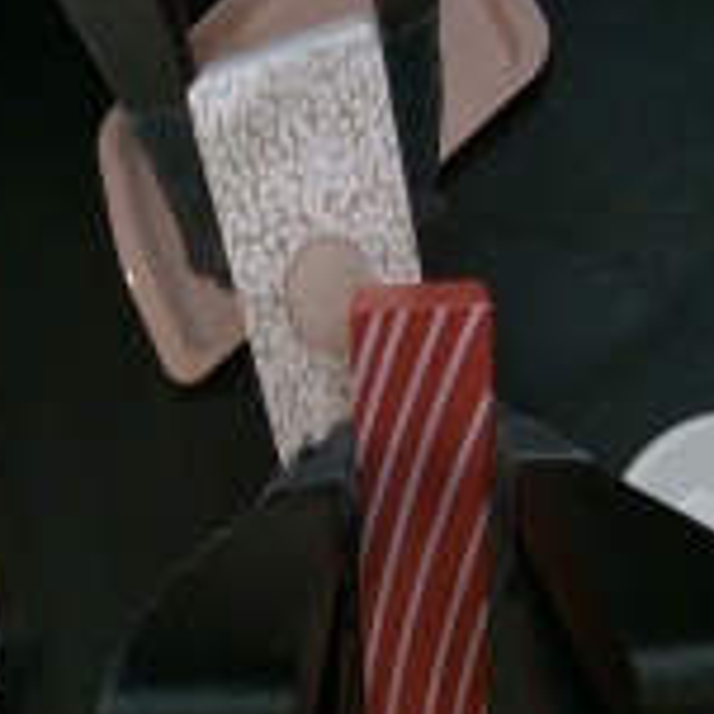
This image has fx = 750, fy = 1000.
farther target (pixel <262, 583>, pixel <68, 602>): Pixel <68, 602>
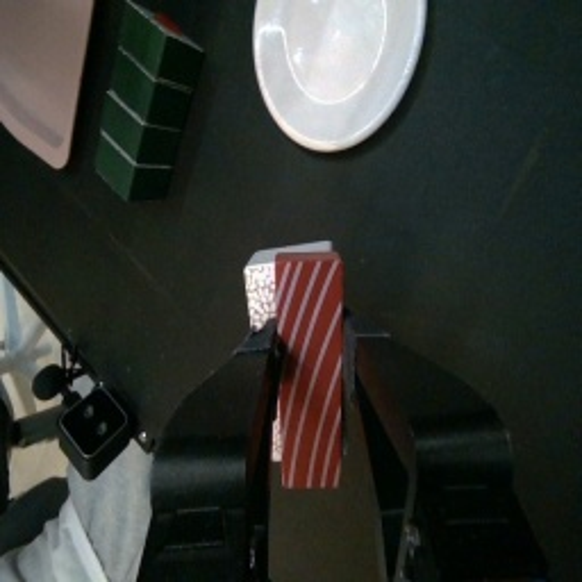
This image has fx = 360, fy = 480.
farther target (pixel <233, 453>, pixel <453, 217>): Pixel <453, 217>
